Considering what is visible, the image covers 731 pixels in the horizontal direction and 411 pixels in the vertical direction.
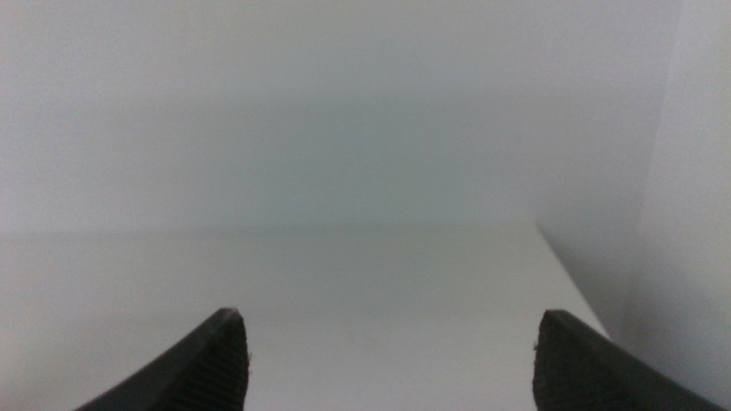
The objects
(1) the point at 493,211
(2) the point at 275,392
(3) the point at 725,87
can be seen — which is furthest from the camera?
(1) the point at 493,211

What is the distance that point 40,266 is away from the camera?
0.620 meters

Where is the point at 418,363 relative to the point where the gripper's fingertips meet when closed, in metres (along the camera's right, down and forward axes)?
(0.039, 0.107, 0.331)

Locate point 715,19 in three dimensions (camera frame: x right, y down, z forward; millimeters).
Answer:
(358, -189, 528)

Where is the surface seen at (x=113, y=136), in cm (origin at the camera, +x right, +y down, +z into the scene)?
(-30.9, -8.3, 63.7)

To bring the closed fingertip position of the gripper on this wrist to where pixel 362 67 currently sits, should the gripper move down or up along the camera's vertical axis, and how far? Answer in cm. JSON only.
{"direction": "up", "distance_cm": 19.2}

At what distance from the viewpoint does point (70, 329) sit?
50.5cm

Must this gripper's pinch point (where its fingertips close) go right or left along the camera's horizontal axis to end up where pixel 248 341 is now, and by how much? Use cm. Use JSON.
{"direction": "left", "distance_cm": 11.6}

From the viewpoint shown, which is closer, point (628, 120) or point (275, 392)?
point (275, 392)

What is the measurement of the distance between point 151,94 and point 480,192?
1.381 ft

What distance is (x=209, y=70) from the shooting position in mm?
608

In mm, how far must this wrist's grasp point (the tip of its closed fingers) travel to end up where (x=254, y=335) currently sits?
401

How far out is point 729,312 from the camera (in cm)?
51.4

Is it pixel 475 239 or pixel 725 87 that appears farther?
pixel 475 239

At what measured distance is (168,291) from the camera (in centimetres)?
56.9

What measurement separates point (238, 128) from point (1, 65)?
0.280m

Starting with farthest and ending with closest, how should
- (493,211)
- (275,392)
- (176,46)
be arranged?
(493,211) > (176,46) > (275,392)

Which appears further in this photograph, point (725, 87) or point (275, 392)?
point (725, 87)

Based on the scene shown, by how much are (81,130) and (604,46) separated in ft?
2.066

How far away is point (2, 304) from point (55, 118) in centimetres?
22.7

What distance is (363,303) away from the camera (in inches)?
21.31

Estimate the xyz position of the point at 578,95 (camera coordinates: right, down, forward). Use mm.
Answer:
(254, -130, 619)

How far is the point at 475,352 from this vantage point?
0.462 meters

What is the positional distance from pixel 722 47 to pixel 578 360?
22.07 inches

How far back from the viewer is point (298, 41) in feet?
1.956

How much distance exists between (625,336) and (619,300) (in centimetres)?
5.1

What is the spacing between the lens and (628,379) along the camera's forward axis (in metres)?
0.085
